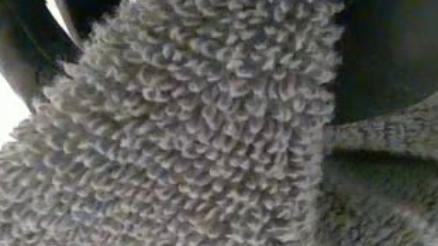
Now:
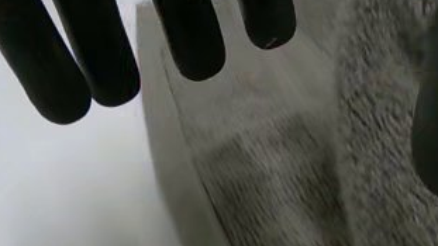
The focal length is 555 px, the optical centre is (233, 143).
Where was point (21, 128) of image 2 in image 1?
out of view
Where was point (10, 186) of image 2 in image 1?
out of view
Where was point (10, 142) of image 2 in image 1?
out of view
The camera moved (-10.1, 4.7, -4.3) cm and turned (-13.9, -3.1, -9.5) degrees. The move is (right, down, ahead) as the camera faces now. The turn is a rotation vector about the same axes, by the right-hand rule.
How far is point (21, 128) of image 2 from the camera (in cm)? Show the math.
In image 1: out of view, so can't triangulate
Estimated depth ≈ 31.6 cm
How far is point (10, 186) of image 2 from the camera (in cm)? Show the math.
In image 1: out of view, so can't triangulate
Estimated depth ≈ 27.2 cm
